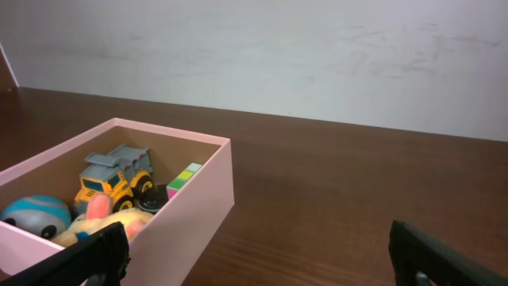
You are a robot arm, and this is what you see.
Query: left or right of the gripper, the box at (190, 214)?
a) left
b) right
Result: a
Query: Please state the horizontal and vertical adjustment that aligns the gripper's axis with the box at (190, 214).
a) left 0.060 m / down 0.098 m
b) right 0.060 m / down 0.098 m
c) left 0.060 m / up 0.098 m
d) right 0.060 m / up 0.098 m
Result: a
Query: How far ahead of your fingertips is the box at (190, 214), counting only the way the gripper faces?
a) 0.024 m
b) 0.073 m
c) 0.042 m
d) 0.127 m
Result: d
